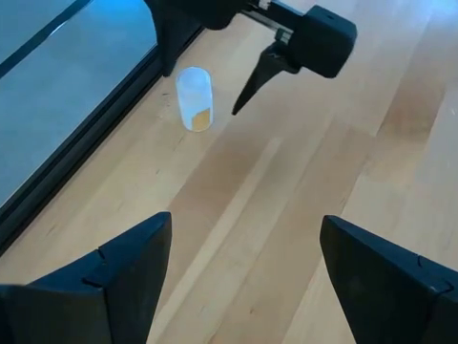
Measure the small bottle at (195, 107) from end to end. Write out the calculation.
Actual size ≈ 6.6 cm
Endpoints: (191, 67), (198, 131)
Size in pixels = √((198 − 191)² + (131 − 67)²) = 64 px
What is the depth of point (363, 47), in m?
0.379
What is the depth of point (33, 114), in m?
1.359
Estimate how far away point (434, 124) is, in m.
0.329
